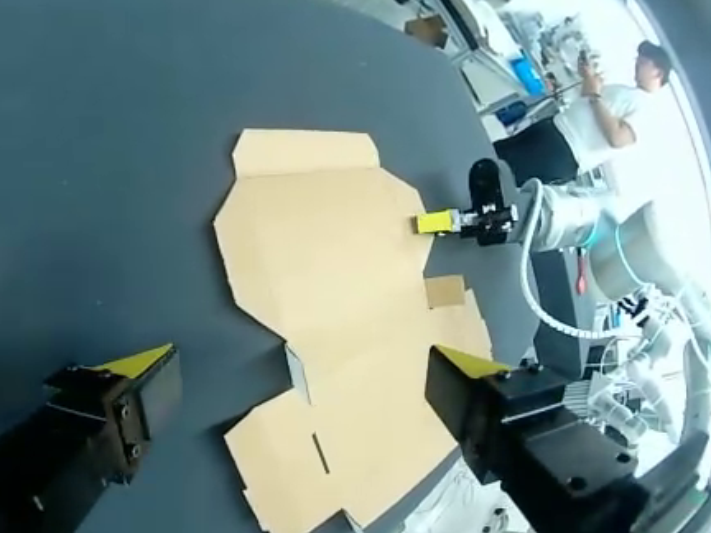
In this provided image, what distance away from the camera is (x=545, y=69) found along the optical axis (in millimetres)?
3493

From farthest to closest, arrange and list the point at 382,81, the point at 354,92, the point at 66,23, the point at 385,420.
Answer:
the point at 382,81, the point at 354,92, the point at 385,420, the point at 66,23

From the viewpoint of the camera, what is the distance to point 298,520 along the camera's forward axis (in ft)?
0.770

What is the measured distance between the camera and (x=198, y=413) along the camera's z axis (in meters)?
0.206

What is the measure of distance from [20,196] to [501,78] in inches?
72.04

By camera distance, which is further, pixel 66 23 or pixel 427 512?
pixel 427 512

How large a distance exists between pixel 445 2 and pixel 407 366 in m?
1.428

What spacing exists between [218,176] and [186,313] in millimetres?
110

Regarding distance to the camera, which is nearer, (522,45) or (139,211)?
(139,211)

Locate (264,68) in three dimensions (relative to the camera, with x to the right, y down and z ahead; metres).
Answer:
(-0.090, -0.205, 0.307)

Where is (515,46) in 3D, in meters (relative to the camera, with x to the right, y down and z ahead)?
(0.946, -1.163, 1.487)

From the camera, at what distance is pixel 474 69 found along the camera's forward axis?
10.015ft

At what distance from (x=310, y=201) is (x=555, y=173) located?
1289 millimetres

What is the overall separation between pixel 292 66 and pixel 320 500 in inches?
17.36

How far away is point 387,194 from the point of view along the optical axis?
15.54 inches

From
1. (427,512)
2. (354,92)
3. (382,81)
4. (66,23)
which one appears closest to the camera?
(66,23)

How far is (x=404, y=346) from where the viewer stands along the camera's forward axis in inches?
14.36

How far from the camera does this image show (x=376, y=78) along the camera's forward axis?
17.67 inches

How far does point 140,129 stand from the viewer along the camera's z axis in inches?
8.22

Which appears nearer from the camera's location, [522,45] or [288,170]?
[288,170]

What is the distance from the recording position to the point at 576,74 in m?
3.310

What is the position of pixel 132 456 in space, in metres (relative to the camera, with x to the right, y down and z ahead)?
(-0.053, 0.051, 0.065)

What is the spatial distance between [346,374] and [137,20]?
38.5 centimetres
